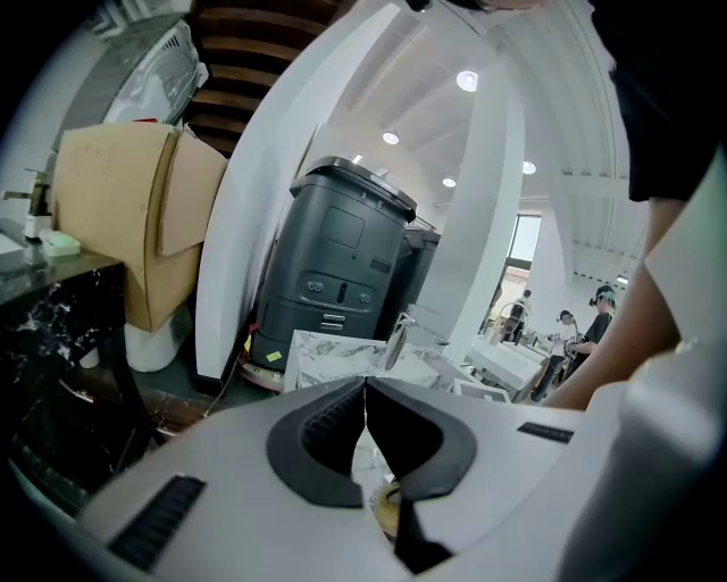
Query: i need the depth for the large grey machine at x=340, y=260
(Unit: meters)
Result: It's about 0.660m away.
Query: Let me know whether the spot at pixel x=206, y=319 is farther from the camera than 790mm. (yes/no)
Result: no
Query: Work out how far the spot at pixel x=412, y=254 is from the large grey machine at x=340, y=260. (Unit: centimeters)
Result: ~58.5cm
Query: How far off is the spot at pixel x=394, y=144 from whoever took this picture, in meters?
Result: That's 4.207m.
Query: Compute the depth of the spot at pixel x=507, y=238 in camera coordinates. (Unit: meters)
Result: It's about 0.587m away.
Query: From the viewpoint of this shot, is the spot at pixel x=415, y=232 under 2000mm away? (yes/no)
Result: yes
